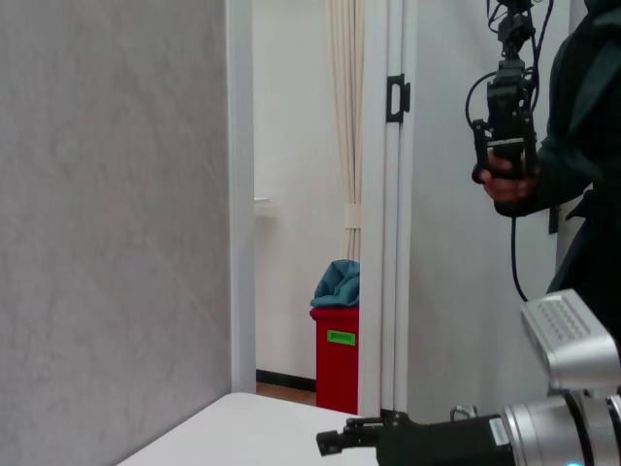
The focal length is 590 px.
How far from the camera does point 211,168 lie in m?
0.859

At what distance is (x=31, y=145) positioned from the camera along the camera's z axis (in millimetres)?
567

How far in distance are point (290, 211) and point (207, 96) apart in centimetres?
162.8

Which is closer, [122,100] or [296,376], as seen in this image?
[122,100]

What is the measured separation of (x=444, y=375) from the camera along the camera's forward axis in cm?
139.0

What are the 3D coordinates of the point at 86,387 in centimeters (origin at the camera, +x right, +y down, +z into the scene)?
(-23.1, 16.2, 63.6)

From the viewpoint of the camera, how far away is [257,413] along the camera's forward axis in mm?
777

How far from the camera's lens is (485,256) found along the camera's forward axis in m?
1.539

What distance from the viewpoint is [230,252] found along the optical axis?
2.985 ft

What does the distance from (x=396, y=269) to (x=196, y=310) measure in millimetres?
426

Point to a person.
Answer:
(572,145)

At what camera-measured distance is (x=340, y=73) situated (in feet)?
6.910

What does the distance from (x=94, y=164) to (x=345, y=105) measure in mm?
1558

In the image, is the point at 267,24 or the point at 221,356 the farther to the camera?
the point at 267,24

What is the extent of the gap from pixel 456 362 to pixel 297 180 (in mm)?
1204

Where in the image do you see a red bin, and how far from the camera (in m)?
(338,354), 1.821 m

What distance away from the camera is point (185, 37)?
0.798m

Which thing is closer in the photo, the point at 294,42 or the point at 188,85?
the point at 188,85

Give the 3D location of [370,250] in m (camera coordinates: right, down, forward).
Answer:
(0.124, 0.029, 1.105)
